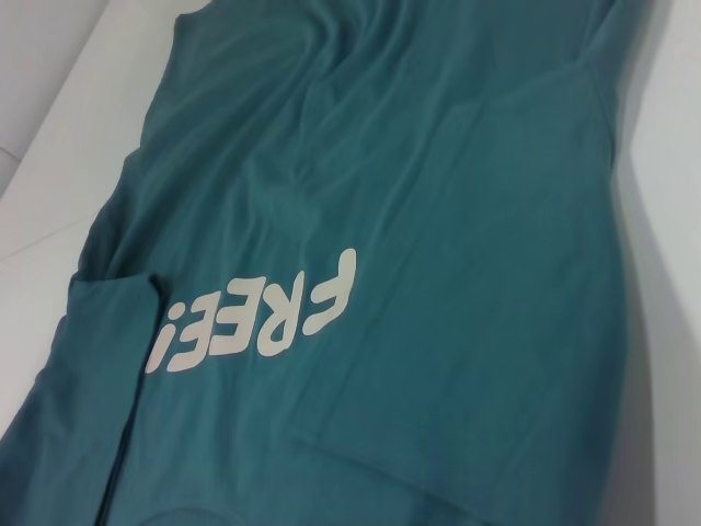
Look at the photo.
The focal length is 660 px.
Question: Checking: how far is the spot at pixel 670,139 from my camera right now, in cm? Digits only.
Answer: 27.1

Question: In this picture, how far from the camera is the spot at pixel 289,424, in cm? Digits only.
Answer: 32.2

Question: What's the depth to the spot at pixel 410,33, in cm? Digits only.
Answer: 44.7

